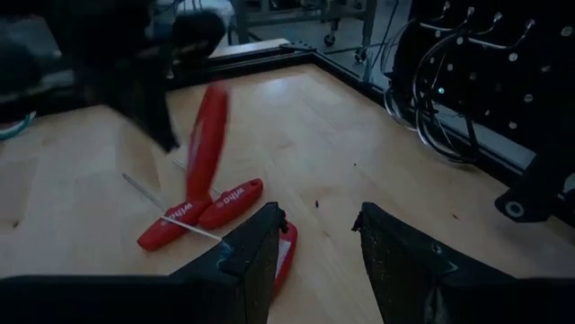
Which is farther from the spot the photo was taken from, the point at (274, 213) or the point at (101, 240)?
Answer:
point at (101, 240)
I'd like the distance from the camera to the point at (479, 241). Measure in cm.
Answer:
26.2
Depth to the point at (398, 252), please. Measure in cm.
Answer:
7.2
